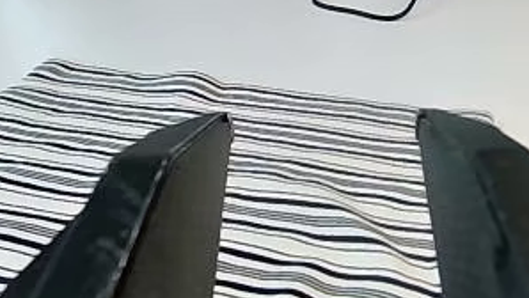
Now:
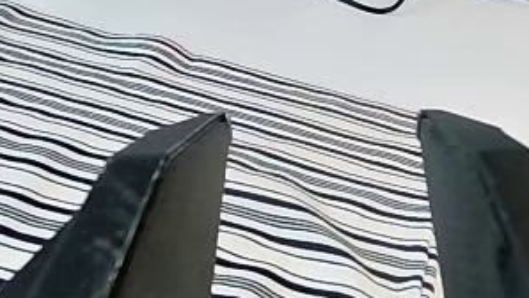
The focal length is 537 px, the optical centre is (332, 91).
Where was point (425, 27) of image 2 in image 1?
[436, 28]
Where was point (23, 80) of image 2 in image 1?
[80, 127]
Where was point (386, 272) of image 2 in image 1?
[419, 254]
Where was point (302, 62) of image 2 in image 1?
[326, 78]
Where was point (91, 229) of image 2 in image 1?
on the gripper
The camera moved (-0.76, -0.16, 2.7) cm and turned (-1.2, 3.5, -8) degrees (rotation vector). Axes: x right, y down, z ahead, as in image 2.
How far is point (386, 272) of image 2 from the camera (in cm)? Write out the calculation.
In image 1: (419, 254)
Lens distortion: small
With the camera's turn undone = (419, 254) rotated by (1.2, -3.5, 8) degrees = (363, 249)
Disparity in x = 363 - 386 = -23 px
Pixels from centre = 363 - 332 = 31 px
Depth = (focal length * move right - pixels from centre * move ahead) / disparity = (537 * (-0.76) - 31 * 2.7) / (-23) = (-408.12 - 83.7) / (-23) = -491.82 / (-23) = 21.4 cm
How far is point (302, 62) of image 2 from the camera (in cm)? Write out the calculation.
In image 1: (326, 78)
Lens distortion: small
With the camera's turn undone = (326, 78) rotated by (1.2, -3.5, 8) degrees = (296, 64)
Disparity in x = 296 - 302 = -6 px, too small to triangulate
Depth by eye ≈ 37.3 cm
